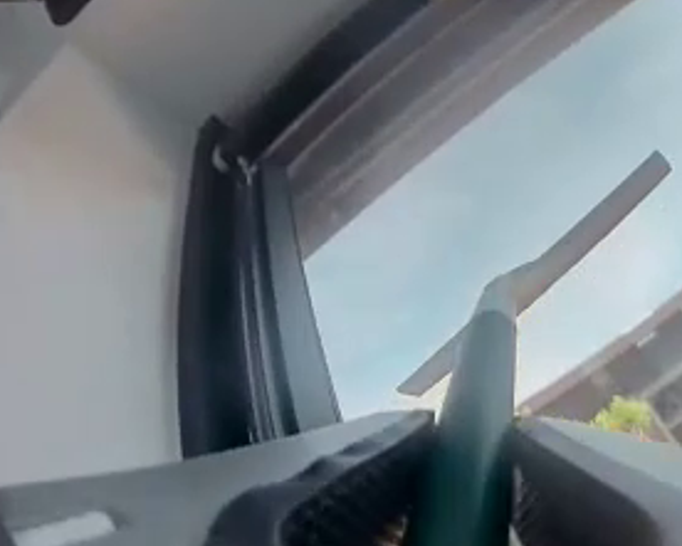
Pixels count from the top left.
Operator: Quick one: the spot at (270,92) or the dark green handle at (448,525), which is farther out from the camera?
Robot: The spot at (270,92).
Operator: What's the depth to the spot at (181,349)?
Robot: 374 millimeters.
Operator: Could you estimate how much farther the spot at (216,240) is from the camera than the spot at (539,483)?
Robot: 382 millimeters.
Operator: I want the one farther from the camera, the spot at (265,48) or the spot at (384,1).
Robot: The spot at (265,48).
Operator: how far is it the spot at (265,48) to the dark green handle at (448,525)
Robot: 640 millimeters.
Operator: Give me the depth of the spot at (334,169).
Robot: 601 millimeters.
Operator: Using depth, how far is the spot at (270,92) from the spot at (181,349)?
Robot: 343 millimeters.
